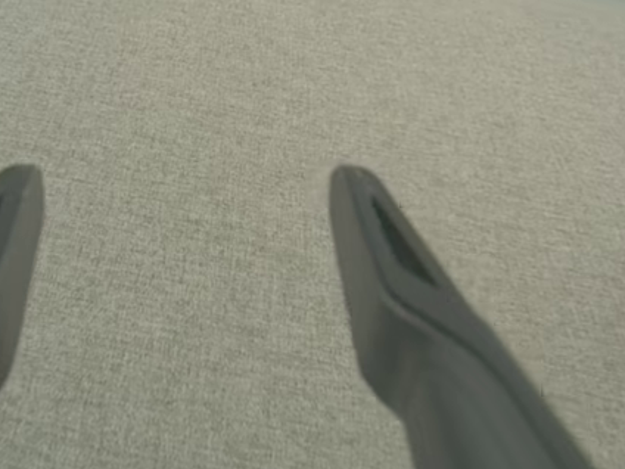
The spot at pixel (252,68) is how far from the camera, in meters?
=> approximately 0.302 m
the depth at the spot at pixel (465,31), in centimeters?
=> approximately 37.8 cm
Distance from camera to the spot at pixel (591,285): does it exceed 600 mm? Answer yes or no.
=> no
